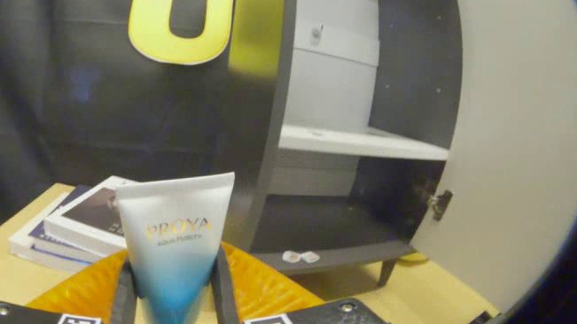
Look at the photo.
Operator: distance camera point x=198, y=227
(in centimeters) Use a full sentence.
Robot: The estimated depth of point x=198, y=227 from the camera is 10.4 cm.
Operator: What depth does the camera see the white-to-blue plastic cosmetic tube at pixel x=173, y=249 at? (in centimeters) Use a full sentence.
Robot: The z-distance from the camera to the white-to-blue plastic cosmetic tube at pixel x=173, y=249 is 9.9 cm.
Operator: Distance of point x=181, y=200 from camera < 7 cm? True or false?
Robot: False
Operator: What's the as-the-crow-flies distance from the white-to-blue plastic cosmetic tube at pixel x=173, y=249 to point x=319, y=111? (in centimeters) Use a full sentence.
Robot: Going straight from the white-to-blue plastic cosmetic tube at pixel x=173, y=249 to point x=319, y=111 covers 33.0 cm.
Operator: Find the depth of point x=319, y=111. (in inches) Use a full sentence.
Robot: From the lens, point x=319, y=111 is about 15.6 in away.
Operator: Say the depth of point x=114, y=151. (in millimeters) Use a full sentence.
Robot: The camera is separated from point x=114, y=151 by 524 mm.
